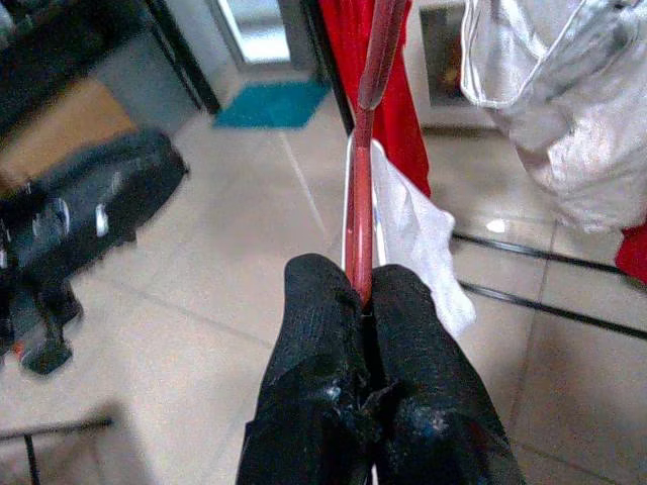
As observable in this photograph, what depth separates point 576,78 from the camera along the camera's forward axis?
1.523ft

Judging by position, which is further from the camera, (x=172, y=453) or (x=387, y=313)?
(x=172, y=453)

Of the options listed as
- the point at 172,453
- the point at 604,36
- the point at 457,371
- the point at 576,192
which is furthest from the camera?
the point at 172,453

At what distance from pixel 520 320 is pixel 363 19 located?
70.9 cm

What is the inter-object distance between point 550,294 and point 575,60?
2.021 feet

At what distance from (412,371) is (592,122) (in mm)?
552

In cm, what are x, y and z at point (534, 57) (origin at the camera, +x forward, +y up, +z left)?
(55.6, 24.9, -28.7)

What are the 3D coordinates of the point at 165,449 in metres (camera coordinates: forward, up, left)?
(0.978, -0.506, 0.384)

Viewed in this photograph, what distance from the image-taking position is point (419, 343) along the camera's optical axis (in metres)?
0.066

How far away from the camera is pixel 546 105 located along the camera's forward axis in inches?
20.20

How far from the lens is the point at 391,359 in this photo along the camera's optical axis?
0.065m

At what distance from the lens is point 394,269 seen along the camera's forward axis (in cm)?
9.2

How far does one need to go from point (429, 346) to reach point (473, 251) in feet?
3.440

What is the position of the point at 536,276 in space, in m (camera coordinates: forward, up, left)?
(0.950, -0.087, -0.494)

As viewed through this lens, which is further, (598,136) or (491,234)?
(491,234)

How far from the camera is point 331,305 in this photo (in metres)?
0.073

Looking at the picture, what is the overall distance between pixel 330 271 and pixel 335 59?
2.459 ft

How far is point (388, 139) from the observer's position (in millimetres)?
704

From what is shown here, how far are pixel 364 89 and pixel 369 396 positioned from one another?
0.218ft

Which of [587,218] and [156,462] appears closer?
[587,218]

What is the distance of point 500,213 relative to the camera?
43.16 inches

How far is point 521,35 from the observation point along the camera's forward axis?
55.6 centimetres

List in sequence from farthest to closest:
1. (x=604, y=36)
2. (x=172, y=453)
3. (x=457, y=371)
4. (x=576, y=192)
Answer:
(x=172, y=453), (x=576, y=192), (x=604, y=36), (x=457, y=371)
